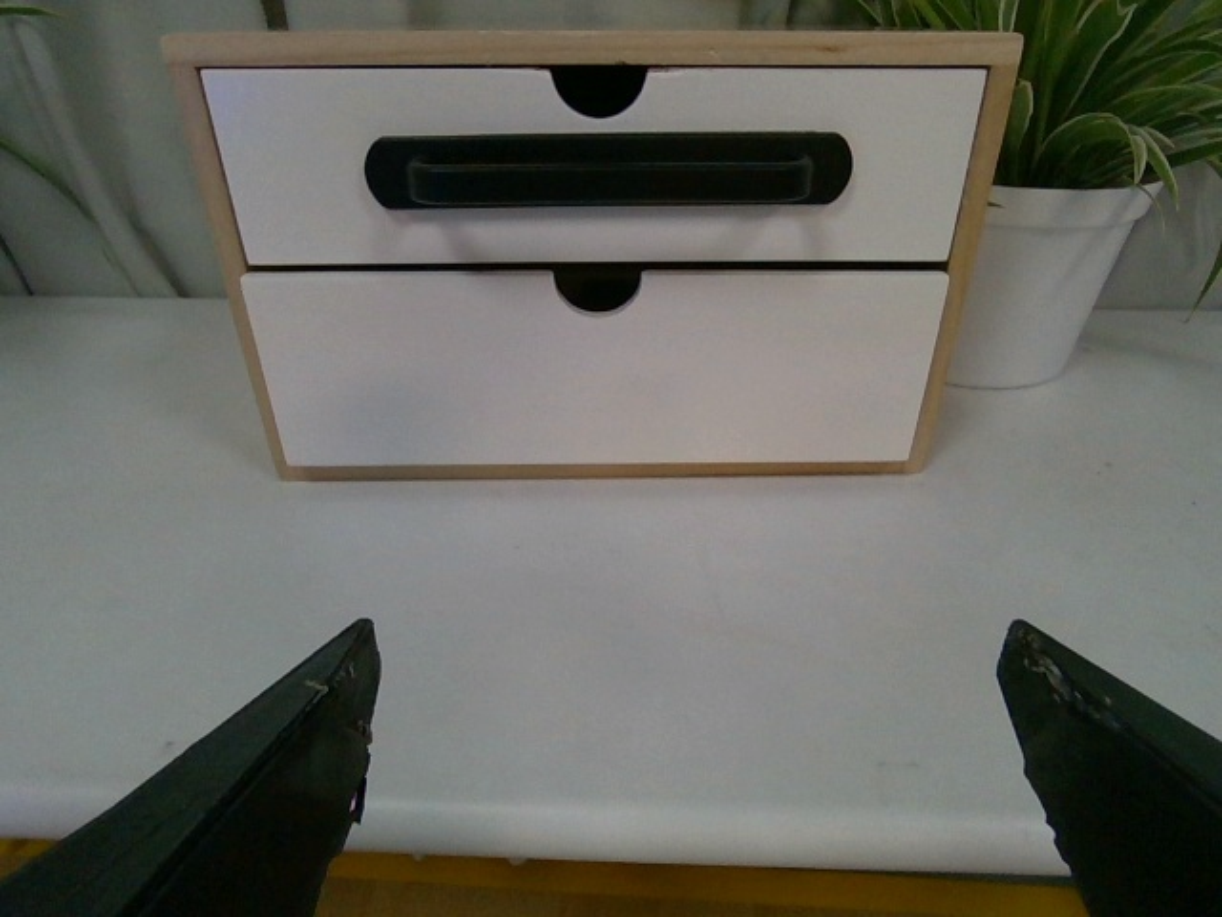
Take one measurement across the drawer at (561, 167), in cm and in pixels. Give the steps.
Real size: about 31.4 cm
Endpoints: (224, 167), (967, 167)
Size in pixels = 967 - 224 = 743 px
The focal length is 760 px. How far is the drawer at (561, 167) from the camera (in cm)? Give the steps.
Depth = focal length * real size / size in pixels = 760 * 31.4 / 743 = 32.1 cm
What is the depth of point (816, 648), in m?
0.301
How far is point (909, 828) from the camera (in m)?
0.236
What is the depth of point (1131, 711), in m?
0.080
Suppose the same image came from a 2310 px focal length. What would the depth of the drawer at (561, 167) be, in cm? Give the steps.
Depth = focal length * real size / size in pixels = 2310 * 31.4 / 743 = 97.6 cm
